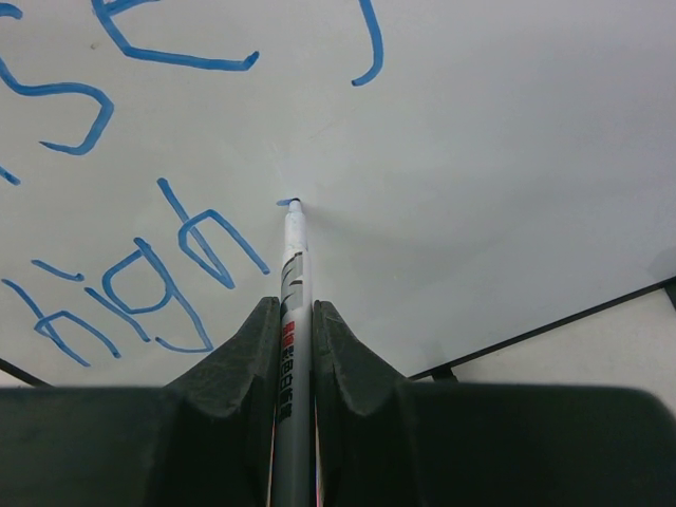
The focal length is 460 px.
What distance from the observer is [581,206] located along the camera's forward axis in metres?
0.216

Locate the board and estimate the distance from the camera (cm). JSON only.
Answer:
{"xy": [515, 158], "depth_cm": 18.8}

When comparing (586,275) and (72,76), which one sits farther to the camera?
(586,275)

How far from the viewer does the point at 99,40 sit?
124mm

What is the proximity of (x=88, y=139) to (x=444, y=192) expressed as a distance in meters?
0.133

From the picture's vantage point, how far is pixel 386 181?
0.180 meters

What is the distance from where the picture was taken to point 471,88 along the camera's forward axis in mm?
161

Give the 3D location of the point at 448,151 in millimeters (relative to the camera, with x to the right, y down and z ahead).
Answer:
(41, -39, 177)

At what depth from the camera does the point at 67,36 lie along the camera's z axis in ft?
0.397

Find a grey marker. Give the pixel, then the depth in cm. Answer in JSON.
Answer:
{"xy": [293, 264], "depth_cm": 15.0}

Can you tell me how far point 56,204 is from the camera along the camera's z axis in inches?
6.08

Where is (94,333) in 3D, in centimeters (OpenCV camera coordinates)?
(-11.2, 3.7, 20.2)

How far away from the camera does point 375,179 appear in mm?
178

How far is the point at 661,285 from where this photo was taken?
0.909ft

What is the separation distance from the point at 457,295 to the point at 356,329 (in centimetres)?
5.5

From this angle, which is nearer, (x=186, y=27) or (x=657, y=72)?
(x=186, y=27)

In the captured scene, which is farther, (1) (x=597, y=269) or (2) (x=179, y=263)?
(1) (x=597, y=269)

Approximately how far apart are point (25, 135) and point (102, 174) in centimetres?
2.5
